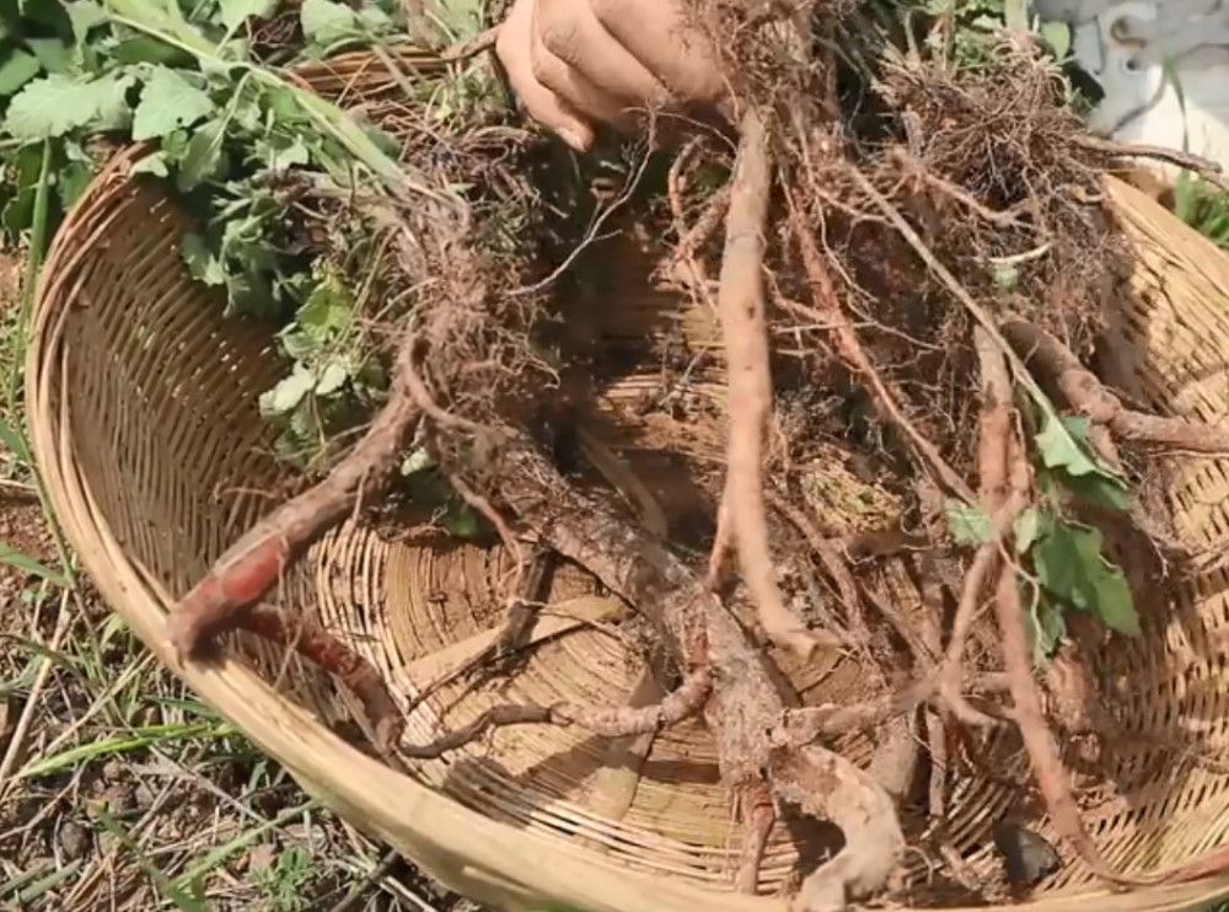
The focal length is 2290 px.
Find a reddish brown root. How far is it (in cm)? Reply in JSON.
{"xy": [751, 384], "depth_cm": 85.7}
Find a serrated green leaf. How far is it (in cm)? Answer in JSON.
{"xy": [1084, 575], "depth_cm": 92.0}
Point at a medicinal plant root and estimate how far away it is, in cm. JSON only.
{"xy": [295, 524], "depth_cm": 82.8}
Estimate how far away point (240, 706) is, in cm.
81.9
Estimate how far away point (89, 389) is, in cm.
92.3
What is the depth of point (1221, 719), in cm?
98.5
